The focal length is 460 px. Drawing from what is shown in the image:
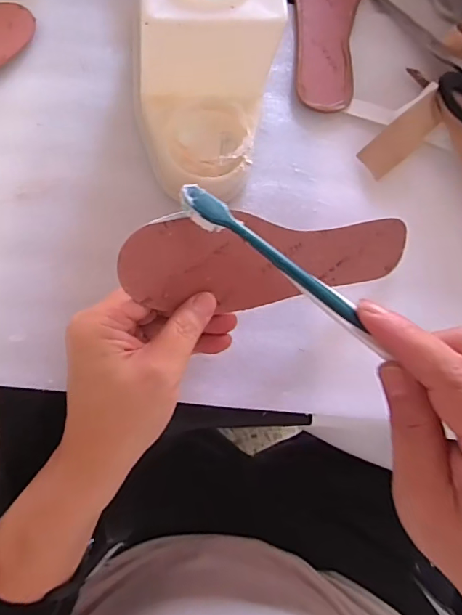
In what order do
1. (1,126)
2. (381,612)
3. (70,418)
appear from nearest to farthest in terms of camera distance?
(70,418) → (1,126) → (381,612)

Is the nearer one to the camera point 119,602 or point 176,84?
point 176,84

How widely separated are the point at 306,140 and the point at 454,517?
289 millimetres

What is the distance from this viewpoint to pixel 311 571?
48.1 centimetres

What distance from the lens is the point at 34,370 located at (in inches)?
12.87

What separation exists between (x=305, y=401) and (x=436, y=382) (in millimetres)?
145

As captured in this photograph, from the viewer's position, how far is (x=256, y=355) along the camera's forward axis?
1.193ft

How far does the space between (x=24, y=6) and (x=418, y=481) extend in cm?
46.4

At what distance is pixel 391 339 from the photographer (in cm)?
24.0

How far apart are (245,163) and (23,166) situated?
0.184 m

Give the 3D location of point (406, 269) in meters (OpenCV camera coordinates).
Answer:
(0.136, -0.037, 0.392)

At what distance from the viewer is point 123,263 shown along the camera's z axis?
10.32 inches

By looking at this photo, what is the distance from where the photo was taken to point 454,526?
0.789 feet

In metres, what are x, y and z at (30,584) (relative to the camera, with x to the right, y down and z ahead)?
(-0.125, 0.163, 0.291)

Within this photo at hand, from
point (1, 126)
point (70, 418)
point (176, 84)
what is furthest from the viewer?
point (1, 126)

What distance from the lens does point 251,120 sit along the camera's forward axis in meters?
0.347

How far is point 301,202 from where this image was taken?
1.271ft

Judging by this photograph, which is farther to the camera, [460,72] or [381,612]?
[381,612]

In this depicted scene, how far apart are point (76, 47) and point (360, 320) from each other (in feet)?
1.094

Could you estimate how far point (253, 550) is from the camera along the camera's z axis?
46.5 cm

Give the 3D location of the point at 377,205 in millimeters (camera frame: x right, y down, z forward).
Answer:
(116, -89, 391)

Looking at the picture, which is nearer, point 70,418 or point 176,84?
point 70,418
